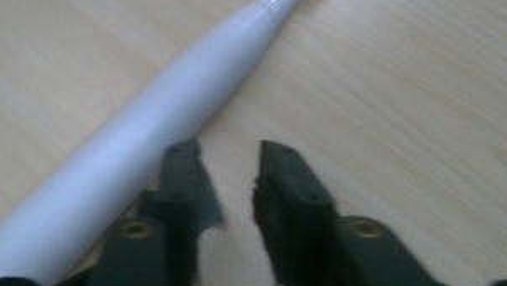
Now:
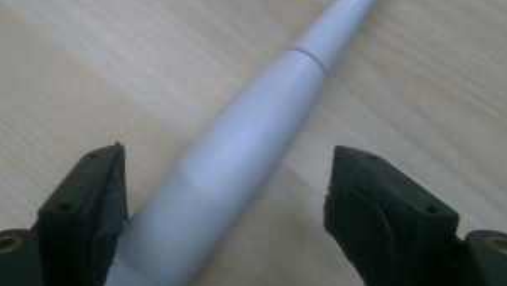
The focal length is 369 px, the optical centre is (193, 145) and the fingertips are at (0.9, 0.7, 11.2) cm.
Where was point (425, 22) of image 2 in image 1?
[349, 11]
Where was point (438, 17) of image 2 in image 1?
[359, 9]
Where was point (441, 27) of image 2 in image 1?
[362, 16]
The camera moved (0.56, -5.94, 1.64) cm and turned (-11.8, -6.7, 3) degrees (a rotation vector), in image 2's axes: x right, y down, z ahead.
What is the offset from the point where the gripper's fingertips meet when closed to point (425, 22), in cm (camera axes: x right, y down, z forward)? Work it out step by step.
In image 1: (349, 11)
Lens distortion: small
Corrected for the turn = (349, 11) rotated by (11.8, 6.7, -3) degrees = (413, -107)
Disparity in y = -107 - 22 = -129 px
Pixels from centre = -107 - 145 = -252 px
Depth = (focal length * move down - pixels from centre * move ahead) / disparity = (369 * (-5.94) - (-252) * 1.64) / (-129) = (-2191.86 - (-413.28)) / (-129) = -1778.58 / (-129) = 13.8 cm
Right of the camera = (x - centre x) * depth / focal length = (425 - 193) * 13.8 / 369 = 8.7 cm
Down from the camera = (y - centre y) * depth / focal length = (22 - 145) * 13.8 / 369 = -4.6 cm
From the fingertips = (right, down, depth) - fingertips = (8.7, -4.6, 13.8) - (0.9, 0.7, 11.2) = (7.8, -5.3, 2.6) cm
Between the fingers? no
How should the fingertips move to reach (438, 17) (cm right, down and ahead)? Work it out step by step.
In image 1: (359, 9)
Lens distortion: small
Corrected for the turn = (359, 9) rotated by (11.8, 6.7, -3) degrees = (426, -111)
Disparity in y = -111 - 17 = -128 px
Pixels from centre = -111 - 145 = -256 px
Depth = (focal length * move down - pixels from centre * move ahead) / disparity = (369 * (-5.94) - (-256) * 1.64) / (-128) = (-2191.86 - (-419.84)) / (-128) = -1772.02 / (-128) = 13.8 cm
Right of the camera = (x - centre x) * depth / focal length = (438 - 193) * 13.8 / 369 = 9.2 cm
Down from the camera = (y - centre y) * depth / focal length = (17 - 145) * 13.8 / 369 = -4.8 cm
From the fingertips = (right, down, depth) - fingertips = (9.2, -4.8, 13.8) - (0.9, 0.7, 11.2) = (8.3, -5.5, 2.6) cm
Between the fingers? no
